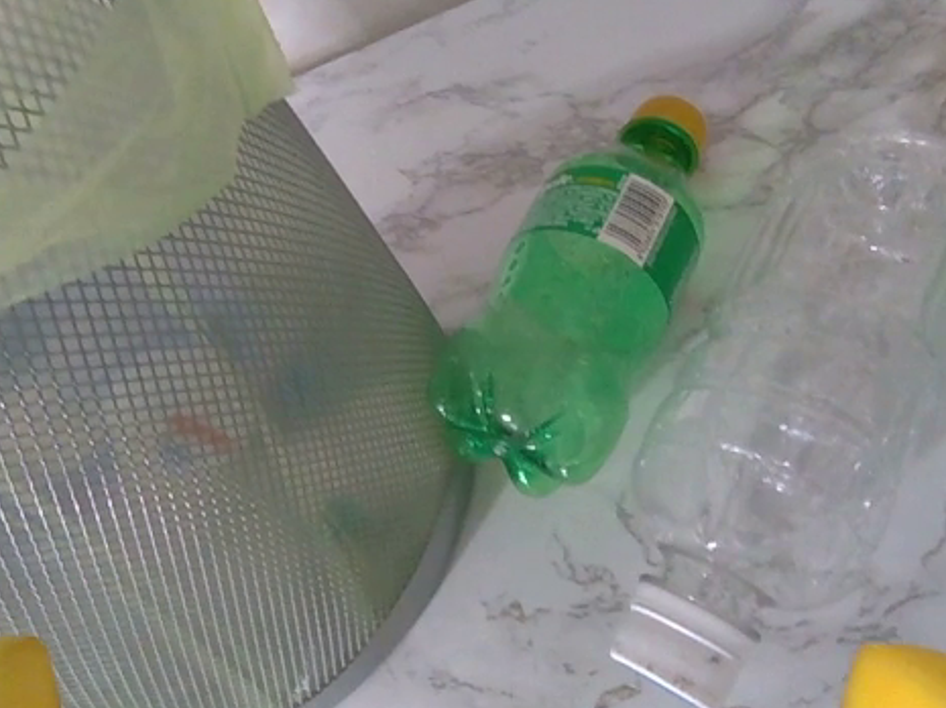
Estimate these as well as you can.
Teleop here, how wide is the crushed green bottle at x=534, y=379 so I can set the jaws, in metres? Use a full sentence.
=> In reality, the crushed green bottle at x=534, y=379 is 0.057 metres wide.
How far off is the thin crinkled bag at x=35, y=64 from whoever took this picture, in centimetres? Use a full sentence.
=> The distance from the camera to the thin crinkled bag at x=35, y=64 is 12.6 centimetres.
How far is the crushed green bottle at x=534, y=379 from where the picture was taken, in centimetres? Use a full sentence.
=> Relative to the camera, the crushed green bottle at x=534, y=379 sits at a depth of 23.3 centimetres.
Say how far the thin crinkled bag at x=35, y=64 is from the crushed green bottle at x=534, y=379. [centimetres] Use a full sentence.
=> A straight line from the thin crinkled bag at x=35, y=64 to the crushed green bottle at x=534, y=379 would be 14.9 centimetres long.
